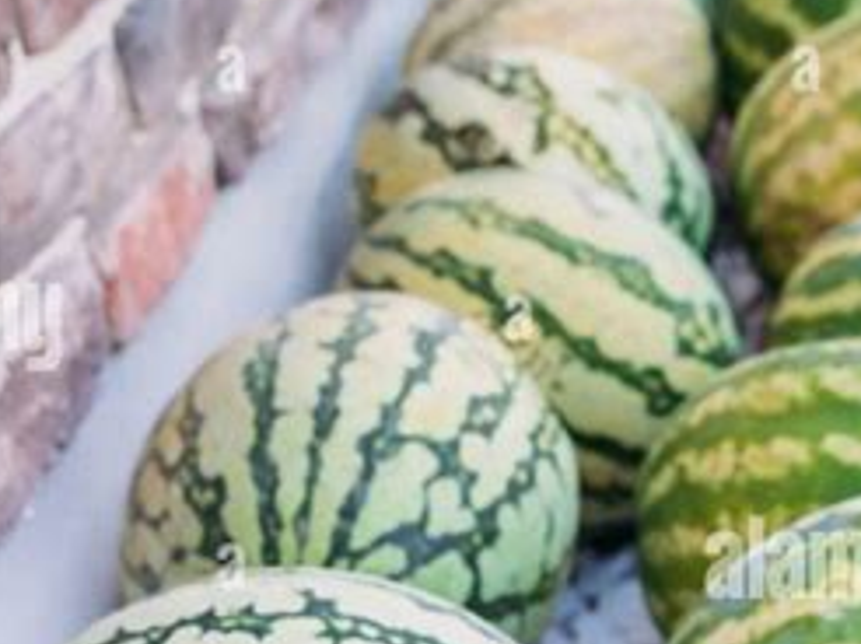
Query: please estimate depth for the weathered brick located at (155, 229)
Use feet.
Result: 5.9
